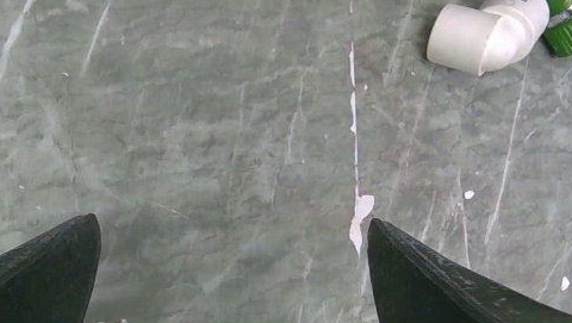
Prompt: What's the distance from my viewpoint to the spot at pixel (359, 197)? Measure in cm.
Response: Approximately 28.1 cm.

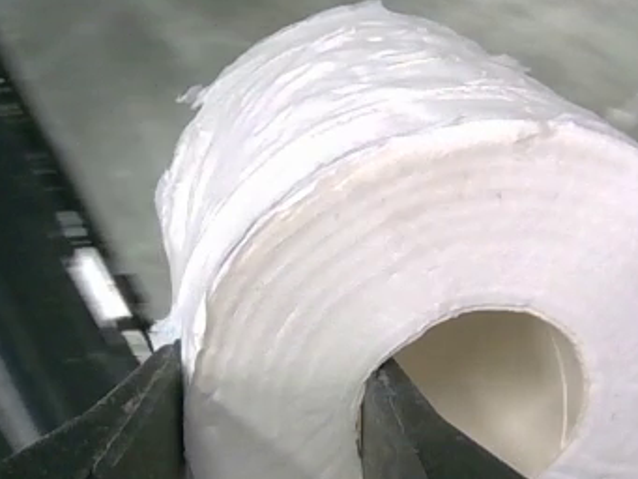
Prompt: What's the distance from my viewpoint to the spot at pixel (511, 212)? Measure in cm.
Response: Approximately 12.6 cm.

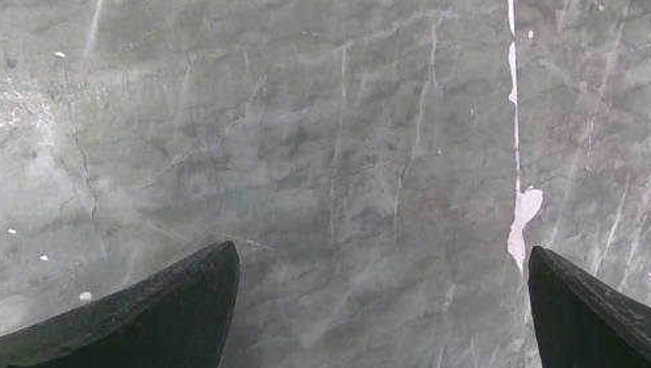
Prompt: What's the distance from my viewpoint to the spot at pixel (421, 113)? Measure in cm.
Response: Approximately 19.8 cm.

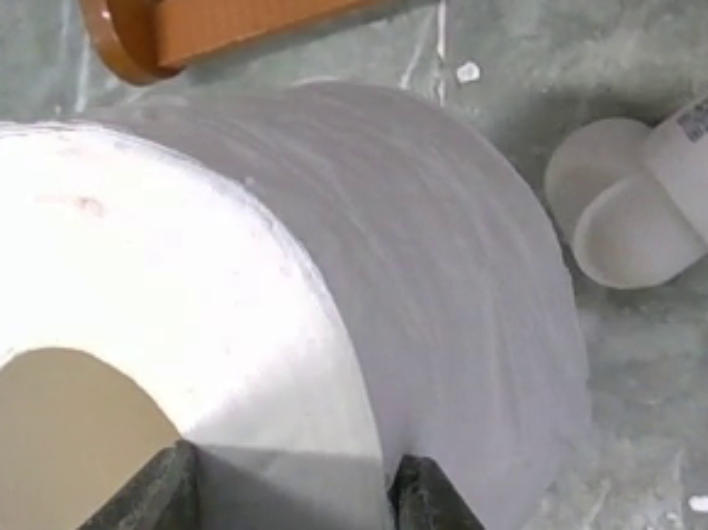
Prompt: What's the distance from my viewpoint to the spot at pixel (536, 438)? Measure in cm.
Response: Approximately 18.0 cm.

